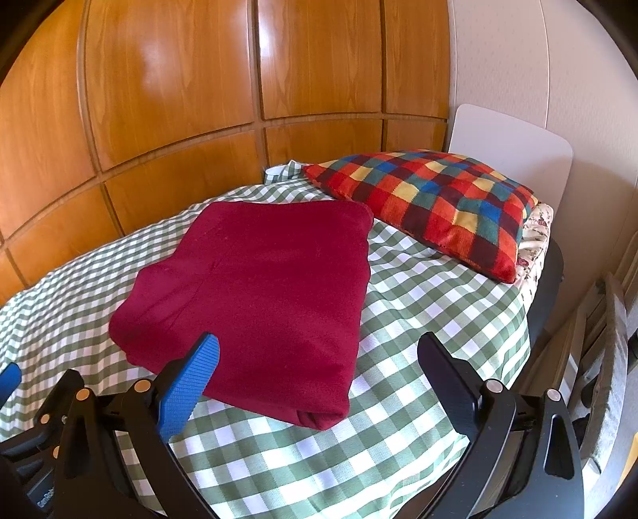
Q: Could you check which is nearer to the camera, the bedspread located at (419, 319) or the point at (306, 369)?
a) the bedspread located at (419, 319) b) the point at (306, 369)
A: b) the point at (306, 369)
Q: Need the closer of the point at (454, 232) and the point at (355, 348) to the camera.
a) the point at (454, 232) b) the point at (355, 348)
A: b) the point at (355, 348)
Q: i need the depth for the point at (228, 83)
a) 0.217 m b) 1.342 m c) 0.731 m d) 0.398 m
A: d) 0.398 m
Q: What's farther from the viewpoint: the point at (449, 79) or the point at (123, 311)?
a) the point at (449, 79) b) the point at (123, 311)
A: a) the point at (449, 79)
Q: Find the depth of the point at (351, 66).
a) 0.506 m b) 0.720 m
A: a) 0.506 m
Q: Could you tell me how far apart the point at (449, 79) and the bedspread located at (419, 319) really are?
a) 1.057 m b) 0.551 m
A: a) 1.057 m
